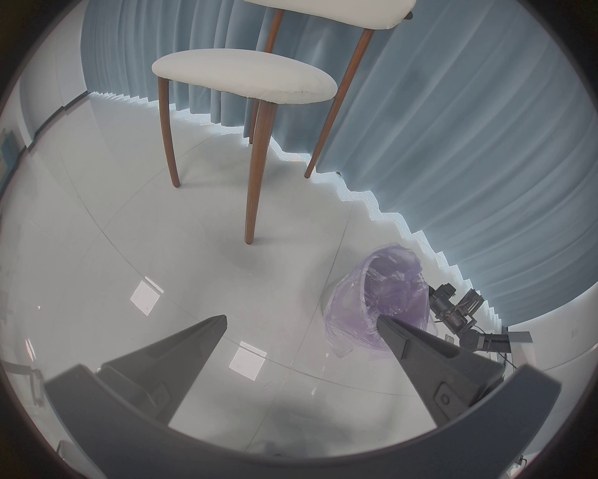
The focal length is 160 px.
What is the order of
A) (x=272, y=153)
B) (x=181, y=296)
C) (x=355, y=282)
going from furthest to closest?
(x=272, y=153)
(x=181, y=296)
(x=355, y=282)

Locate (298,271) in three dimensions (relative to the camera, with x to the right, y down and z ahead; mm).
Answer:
(-1, 103, 523)

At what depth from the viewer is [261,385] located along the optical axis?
0.344 m

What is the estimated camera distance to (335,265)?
0.575 metres

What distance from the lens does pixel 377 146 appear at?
0.529 meters

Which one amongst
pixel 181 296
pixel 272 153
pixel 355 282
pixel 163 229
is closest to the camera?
pixel 355 282

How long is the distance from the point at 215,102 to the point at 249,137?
0.828 ft

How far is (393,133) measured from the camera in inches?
17.72

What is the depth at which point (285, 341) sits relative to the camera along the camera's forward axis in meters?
0.418

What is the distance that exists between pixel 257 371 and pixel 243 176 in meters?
0.689

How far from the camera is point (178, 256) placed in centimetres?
42.7

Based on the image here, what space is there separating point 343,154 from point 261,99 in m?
0.583

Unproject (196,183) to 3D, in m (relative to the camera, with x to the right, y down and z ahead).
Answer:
(-0.400, -0.223, 0.546)

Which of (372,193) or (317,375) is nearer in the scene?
(317,375)

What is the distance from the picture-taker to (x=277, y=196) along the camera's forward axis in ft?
2.076

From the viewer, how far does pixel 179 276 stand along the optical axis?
0.404 meters

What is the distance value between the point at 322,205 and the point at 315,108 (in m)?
0.406

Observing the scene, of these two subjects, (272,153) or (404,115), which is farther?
(272,153)

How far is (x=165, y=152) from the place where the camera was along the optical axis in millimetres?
348

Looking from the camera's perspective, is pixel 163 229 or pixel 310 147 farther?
pixel 310 147

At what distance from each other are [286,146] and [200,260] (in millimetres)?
628

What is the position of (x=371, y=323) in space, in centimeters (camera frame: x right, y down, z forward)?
(13.3, 15.2, 26.1)

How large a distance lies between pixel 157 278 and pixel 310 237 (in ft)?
1.738
